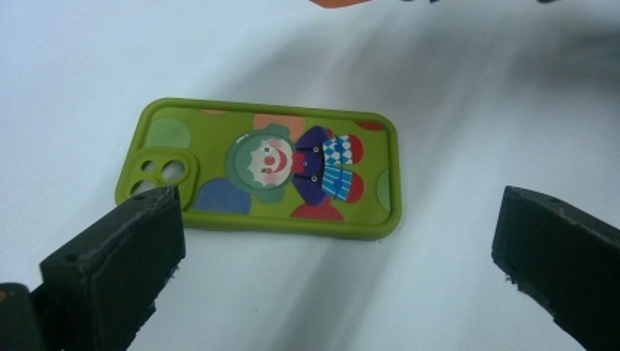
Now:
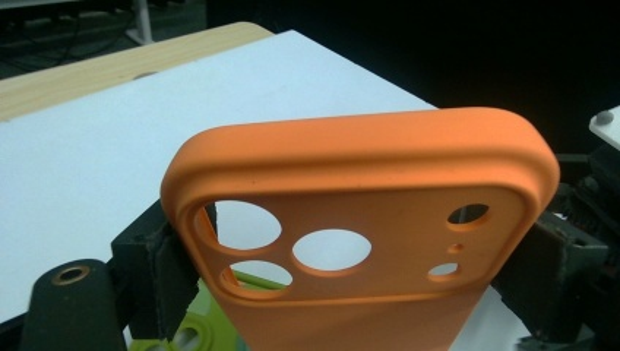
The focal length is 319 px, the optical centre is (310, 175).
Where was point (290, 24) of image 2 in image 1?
out of view
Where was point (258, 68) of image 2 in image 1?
out of view
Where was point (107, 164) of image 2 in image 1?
[45, 28]
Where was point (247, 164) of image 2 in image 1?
moved
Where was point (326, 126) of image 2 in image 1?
moved
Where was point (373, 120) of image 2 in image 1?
moved
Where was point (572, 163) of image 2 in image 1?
out of view
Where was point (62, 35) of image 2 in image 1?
out of view
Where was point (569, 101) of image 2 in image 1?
out of view
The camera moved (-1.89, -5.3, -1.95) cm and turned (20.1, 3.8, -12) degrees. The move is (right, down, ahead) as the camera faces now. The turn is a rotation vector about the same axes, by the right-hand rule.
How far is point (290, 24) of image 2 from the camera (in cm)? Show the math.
Match in image 1: out of view, so can't triangulate
Estimated depth ≈ 118.1 cm
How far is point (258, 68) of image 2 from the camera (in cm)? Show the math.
Match in image 1: out of view, so can't triangulate
Estimated depth ≈ 41.2 cm
